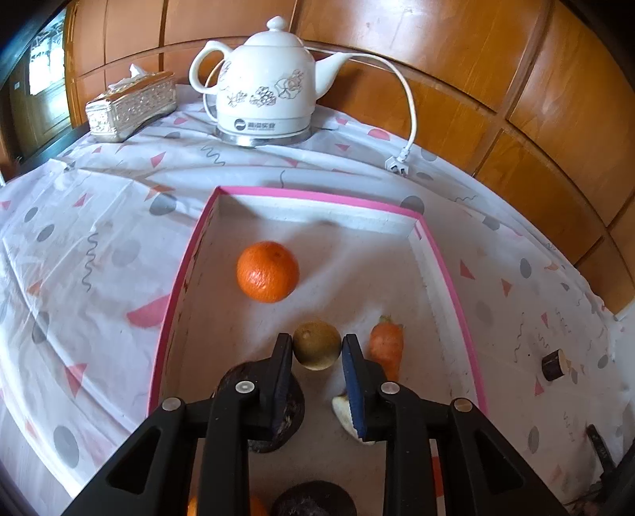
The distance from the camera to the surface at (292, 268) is 5.7in.
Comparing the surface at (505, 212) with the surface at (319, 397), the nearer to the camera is the surface at (319, 397).
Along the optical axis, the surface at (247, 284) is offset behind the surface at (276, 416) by 2.9in.
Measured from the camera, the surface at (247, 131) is 11.0in away.
